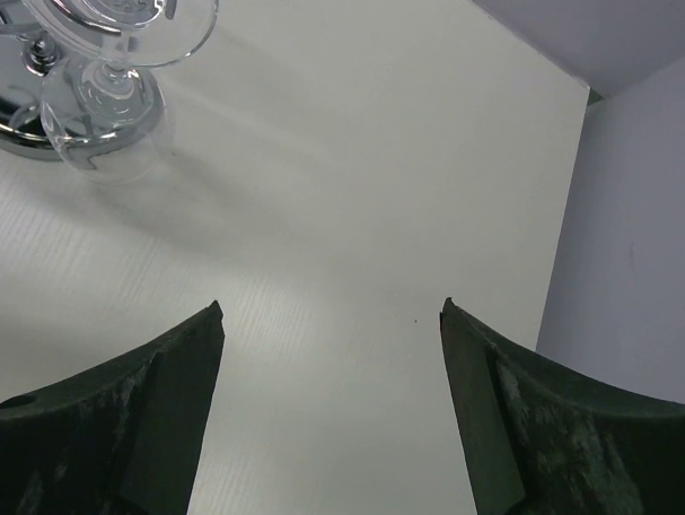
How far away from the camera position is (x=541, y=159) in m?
0.55

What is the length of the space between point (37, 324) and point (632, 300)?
0.55 metres

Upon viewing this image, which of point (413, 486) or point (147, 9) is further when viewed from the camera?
point (413, 486)

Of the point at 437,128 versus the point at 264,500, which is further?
the point at 437,128

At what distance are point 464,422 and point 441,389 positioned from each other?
13.79 inches

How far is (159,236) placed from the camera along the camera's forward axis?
372mm

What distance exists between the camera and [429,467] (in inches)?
17.10

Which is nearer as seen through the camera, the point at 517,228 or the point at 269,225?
the point at 269,225

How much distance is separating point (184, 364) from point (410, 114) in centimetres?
43.2

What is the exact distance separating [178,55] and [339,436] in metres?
0.34

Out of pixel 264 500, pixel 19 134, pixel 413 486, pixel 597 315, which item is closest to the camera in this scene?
pixel 19 134

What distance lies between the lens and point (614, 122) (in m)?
0.59

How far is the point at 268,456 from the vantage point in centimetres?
37.9

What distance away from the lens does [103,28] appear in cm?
16.2

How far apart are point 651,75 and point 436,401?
1.657ft

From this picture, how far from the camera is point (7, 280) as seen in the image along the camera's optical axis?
1.074 feet

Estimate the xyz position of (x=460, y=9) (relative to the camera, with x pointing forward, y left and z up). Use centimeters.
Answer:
(53.9, -14.6, 30.6)

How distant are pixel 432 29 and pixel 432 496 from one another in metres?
0.51

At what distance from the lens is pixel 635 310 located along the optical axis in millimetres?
455

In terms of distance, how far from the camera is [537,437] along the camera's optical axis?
0.07m

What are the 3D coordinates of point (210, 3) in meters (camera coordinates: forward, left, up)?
(0.175, 0.052, 0.100)

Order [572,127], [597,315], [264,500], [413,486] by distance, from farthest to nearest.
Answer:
[572,127]
[597,315]
[413,486]
[264,500]

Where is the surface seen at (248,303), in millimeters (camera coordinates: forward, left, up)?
(391, 82, -40)
